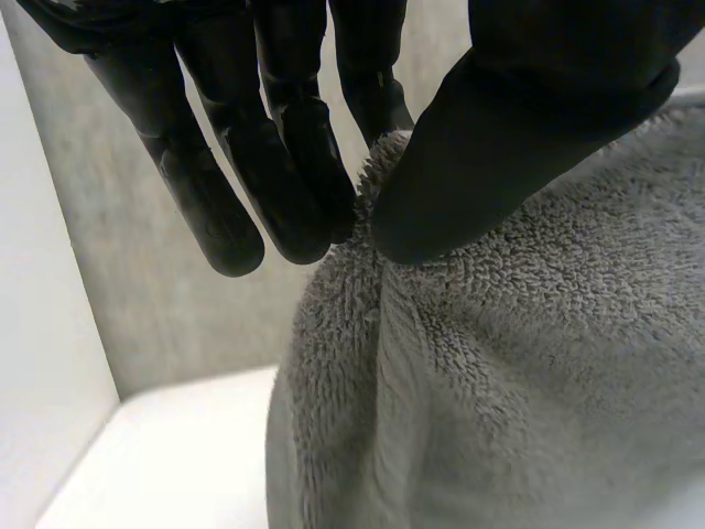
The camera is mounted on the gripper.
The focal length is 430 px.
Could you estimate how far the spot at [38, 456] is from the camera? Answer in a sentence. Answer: Along the camera's viewing axis, the spot at [38, 456] is 0.506 m out.
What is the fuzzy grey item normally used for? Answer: Drying things
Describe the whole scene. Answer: A black robotic hand with several fingers is pinching the edge of a grey terry towel. The towel hangs in folds and fills much of the right side of the view. Behind it are plain white surfaces and a mottled grey-beige area.
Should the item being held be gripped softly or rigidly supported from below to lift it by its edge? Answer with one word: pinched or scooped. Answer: Pinched
